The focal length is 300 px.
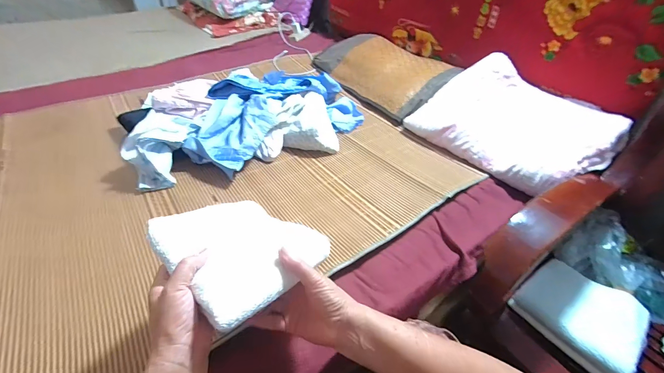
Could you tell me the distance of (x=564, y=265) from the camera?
67.5 centimetres

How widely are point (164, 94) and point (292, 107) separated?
0.370 metres

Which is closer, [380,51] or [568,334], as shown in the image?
[568,334]

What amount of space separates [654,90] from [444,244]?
27.61 inches

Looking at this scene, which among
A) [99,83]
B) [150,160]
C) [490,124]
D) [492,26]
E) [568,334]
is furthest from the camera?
[99,83]

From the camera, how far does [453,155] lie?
82.3cm

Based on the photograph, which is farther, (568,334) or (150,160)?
(150,160)

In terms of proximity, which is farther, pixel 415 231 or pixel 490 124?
pixel 490 124

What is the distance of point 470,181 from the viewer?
71.2 cm

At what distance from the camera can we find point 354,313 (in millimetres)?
365

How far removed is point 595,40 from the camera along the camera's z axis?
2.555ft

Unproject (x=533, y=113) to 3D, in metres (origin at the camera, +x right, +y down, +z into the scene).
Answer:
(0.543, -0.197, 0.818)

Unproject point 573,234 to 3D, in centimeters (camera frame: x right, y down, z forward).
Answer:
(56.8, 11.3, 71.3)

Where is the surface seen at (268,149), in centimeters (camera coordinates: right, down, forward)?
(-16.6, -9.7, 79.5)

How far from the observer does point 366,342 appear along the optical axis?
0.353 metres

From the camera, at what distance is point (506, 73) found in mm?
906

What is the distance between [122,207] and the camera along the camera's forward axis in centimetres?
64.8

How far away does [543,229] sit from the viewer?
0.505 m

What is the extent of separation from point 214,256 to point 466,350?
317 mm

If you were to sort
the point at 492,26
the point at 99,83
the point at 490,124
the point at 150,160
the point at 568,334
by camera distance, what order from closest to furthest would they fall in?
the point at 568,334 → the point at 150,160 → the point at 490,124 → the point at 492,26 → the point at 99,83

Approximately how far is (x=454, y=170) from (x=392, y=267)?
0.340m

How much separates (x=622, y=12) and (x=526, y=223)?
636 mm

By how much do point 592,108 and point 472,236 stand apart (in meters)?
0.568
